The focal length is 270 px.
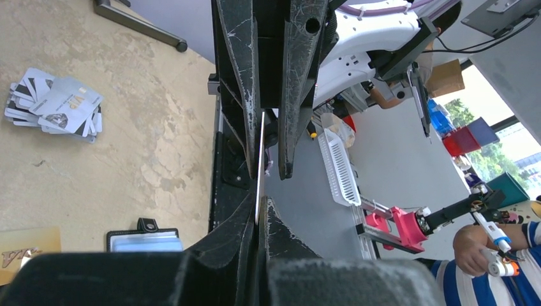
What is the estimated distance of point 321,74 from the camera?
49.2cm

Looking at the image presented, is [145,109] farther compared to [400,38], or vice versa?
[145,109]

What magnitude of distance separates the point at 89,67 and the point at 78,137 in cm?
14.6

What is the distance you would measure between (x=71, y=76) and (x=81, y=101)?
7.9 cm

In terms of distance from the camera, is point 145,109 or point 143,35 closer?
point 145,109

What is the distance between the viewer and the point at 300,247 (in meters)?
0.078

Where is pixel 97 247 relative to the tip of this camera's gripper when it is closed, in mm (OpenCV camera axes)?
(-220, 95, 202)

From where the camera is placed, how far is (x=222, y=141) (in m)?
0.605

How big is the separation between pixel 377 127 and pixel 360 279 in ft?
10.139

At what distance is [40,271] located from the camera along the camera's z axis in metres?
0.032

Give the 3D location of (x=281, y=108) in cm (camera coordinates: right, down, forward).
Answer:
(0.3, -2.3, 13.7)

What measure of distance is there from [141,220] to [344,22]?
38.2cm

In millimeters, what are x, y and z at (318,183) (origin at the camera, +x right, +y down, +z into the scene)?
(128, 83, 817)

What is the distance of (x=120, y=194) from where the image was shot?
0.403 meters

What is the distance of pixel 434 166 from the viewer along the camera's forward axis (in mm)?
2425

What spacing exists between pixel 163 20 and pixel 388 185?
247.5 cm

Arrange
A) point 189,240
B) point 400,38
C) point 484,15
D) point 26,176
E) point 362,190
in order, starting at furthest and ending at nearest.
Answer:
point 362,190 > point 484,15 > point 189,240 > point 400,38 > point 26,176

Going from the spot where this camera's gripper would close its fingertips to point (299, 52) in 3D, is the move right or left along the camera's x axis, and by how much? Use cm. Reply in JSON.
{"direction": "right", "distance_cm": 2.1}

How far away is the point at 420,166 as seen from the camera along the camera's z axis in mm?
2500

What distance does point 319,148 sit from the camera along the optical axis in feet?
3.064

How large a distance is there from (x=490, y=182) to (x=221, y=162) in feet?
8.044

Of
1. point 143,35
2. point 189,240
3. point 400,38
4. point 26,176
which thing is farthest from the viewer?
point 143,35

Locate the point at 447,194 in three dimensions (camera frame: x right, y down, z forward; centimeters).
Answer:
(145.4, 33.2, 228.9)

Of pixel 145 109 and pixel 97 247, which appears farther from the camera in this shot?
pixel 145 109

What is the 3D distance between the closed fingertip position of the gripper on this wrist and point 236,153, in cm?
46.3

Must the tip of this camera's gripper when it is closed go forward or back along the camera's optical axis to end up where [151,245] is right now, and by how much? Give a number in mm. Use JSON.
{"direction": "forward", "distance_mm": 241}

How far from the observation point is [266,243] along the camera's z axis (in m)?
0.081
